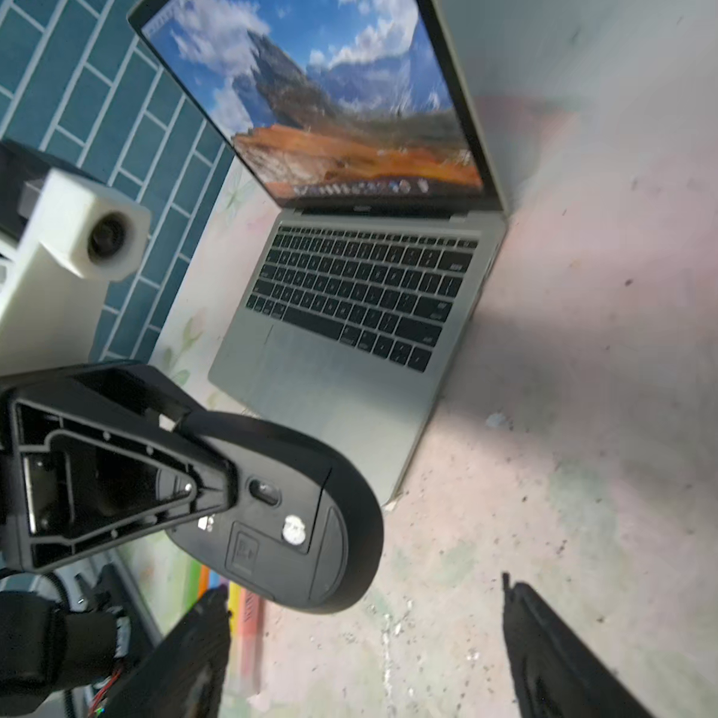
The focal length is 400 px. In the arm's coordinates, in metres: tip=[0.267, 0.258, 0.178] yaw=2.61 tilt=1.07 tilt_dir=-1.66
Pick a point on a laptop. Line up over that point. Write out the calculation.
Laptop: at (329, 91)
Going straight down, the gripper lands at: (556, 594)
Error right in the image ≈ -0.057 m
Error up in the image ≈ 0.287 m
Image right, in the arm's axes = (cos(yaw), sin(yaw)) = (cos(2.61), sin(2.61)) = (-0.862, 0.507)
Image up, in the arm's axes = (-sin(yaw), cos(yaw)) = (-0.507, -0.862)
Move = error right · image right + error up · image up = -0.057 · (-0.862, 0.507) + 0.287 · (-0.507, -0.862) = (-0.096, -0.276) m
New position = tip + move = (0.267, 0.258) + (-0.096, -0.276) = (0.171, -0.018) m
Length of the move = √((-0.096)² + (-0.276)²) = 0.292 m
Already lined up (within 0.02 m)? 0.292 ≥ 0.02, so no
